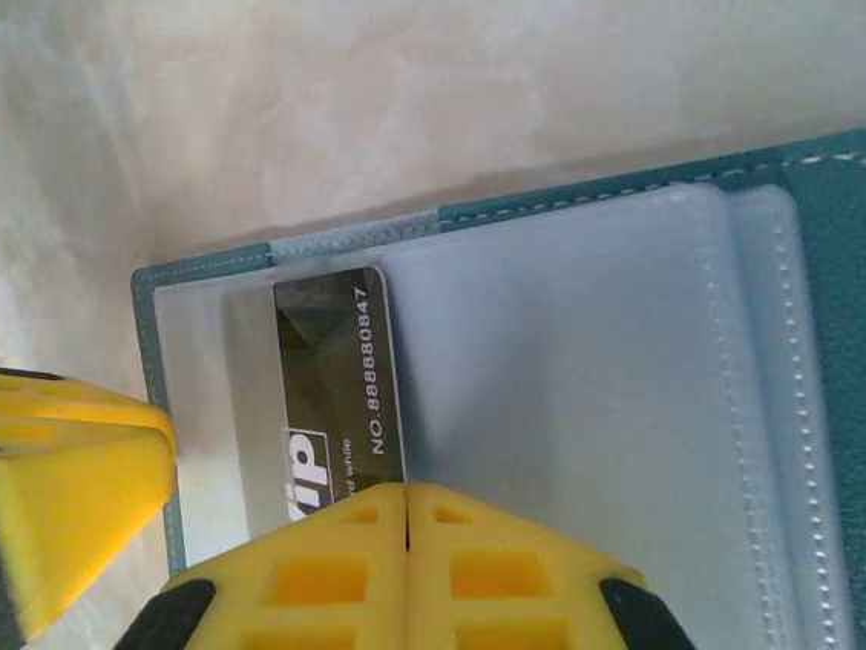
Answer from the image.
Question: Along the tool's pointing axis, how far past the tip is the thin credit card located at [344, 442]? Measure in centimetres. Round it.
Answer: 2 centimetres

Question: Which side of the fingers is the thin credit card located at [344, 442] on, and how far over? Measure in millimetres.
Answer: 11 millimetres to the left

